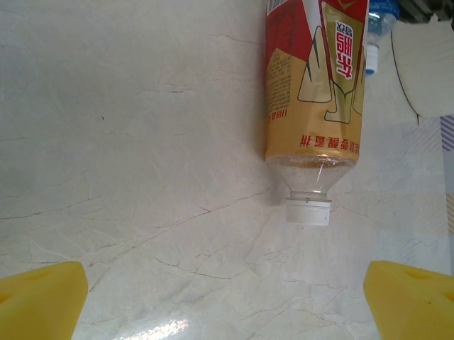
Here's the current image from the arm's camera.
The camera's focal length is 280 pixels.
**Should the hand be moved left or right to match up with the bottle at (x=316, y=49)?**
right

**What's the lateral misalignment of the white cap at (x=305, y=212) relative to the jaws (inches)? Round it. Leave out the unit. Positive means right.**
2

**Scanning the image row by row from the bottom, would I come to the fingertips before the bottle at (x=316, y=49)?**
yes

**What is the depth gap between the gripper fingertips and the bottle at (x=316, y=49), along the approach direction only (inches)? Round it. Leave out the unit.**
5

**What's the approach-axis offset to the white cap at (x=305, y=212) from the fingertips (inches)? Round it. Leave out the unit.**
3

